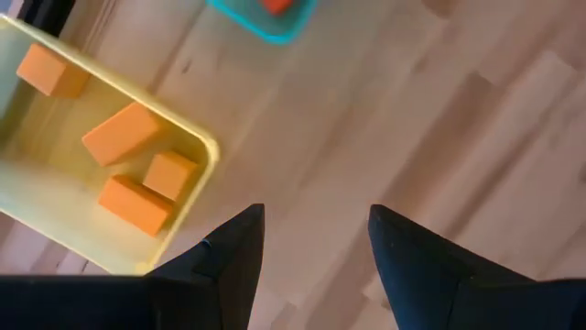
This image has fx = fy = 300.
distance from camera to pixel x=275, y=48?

0.25 meters.

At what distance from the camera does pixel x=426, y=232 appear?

0.08 meters.

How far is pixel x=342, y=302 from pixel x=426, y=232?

0.24 meters.

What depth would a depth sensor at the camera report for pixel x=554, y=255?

0.29 meters.

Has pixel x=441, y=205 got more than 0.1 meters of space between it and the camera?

Yes.

